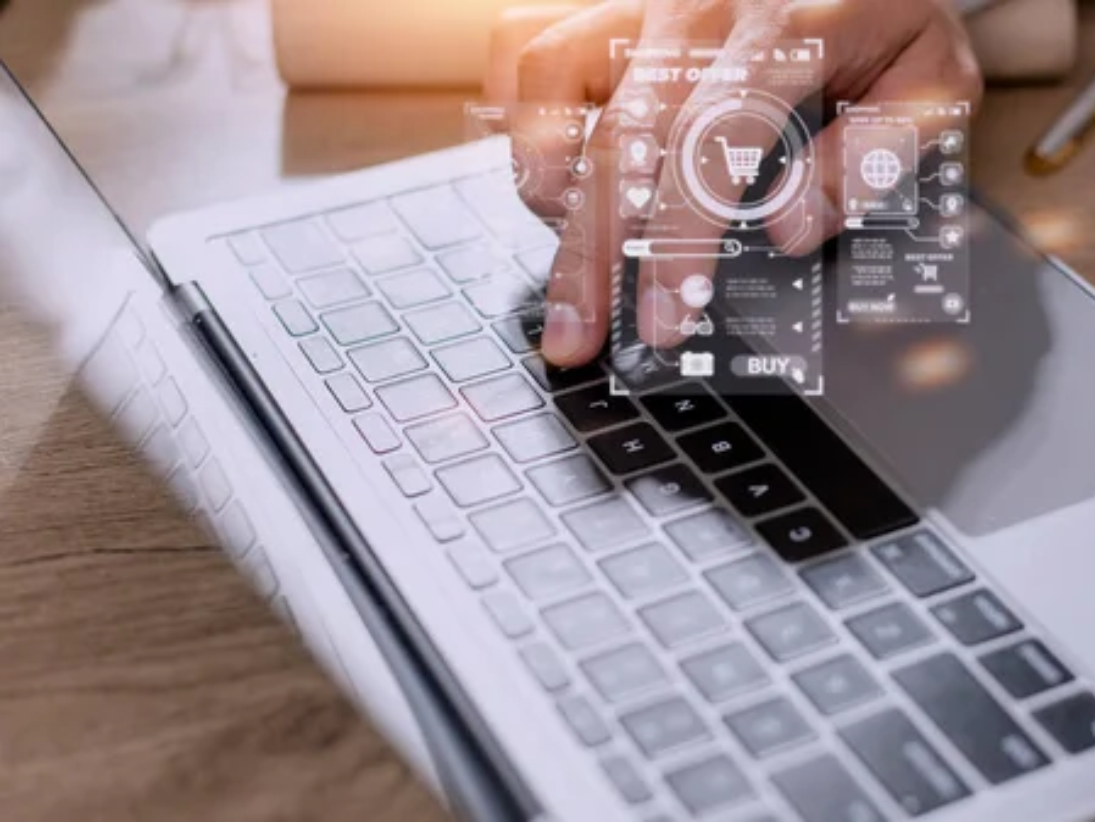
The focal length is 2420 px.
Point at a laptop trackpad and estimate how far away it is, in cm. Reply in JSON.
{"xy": [1008, 396], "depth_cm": 66.2}
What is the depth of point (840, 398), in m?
0.664
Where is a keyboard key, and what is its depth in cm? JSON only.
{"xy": [823, 464], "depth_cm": 63.7}
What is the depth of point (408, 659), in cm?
58.7
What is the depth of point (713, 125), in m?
0.697
